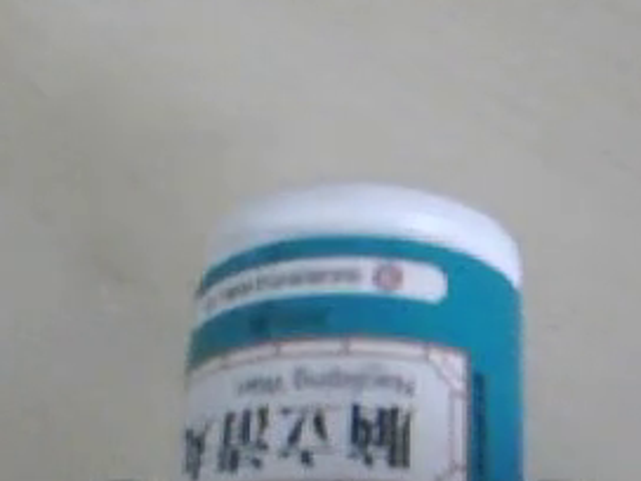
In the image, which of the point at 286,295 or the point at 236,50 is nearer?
the point at 286,295

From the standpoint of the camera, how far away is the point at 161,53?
0.215 metres

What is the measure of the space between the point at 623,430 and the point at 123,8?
0.123m

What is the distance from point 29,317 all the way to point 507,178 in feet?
0.272

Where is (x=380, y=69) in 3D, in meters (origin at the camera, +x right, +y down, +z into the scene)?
(0.010, -0.029, 0.198)

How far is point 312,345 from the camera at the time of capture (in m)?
0.104

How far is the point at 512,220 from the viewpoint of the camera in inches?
7.03

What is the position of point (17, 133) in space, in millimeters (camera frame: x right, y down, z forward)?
(-55, -20, 215)

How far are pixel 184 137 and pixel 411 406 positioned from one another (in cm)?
11.2

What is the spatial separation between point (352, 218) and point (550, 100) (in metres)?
0.086

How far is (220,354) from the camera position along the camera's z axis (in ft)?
0.356

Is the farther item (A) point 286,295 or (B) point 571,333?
(B) point 571,333

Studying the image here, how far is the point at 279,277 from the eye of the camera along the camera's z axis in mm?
108

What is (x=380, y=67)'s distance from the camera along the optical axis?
0.199 m

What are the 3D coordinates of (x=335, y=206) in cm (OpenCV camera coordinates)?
(0.1, -0.3, 11.0)

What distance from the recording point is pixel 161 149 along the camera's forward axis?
20.5 cm

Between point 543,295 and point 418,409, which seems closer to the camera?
point 418,409

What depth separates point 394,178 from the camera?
0.617ft

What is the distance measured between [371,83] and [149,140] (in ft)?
0.134

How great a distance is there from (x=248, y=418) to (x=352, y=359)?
0.011 m

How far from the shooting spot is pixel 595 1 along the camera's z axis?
192 mm
